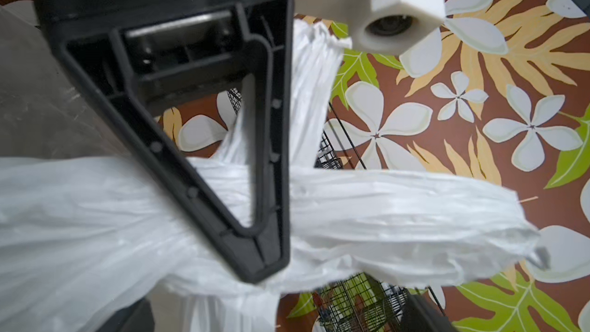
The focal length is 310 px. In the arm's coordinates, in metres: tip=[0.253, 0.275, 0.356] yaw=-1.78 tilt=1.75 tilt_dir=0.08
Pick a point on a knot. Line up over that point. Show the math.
Knot: pixel (199, 280)
Going straight down, the gripper lands at: (277, 311)
Gap right in the image ≈ -0.022 m
Gap up in the image ≈ -0.006 m (measured in the arm's xy plane; from this camera angle, the point appears above the landing spot)
Image right, in the arm's axes = (cos(yaw), sin(yaw)) = (cos(-1.78), sin(-1.78)) = (-0.208, -0.978)
Image up, in the arm's axes = (-sin(yaw), cos(yaw)) = (0.978, -0.208)
Move = gap right · image right + gap up · image up = -0.022 · (-0.208, -0.978) + (-0.006) · (0.978, -0.208) = (-0.001, 0.023) m
Goal = tip + move = (0.253, 0.275) + (-0.001, 0.023) = (0.252, 0.298) m
Distance to move = √((-0.001)² + 0.023²) = 0.023 m
Lined up before moving (within 0.02 m)? 0.023 ≥ 0.02, so no
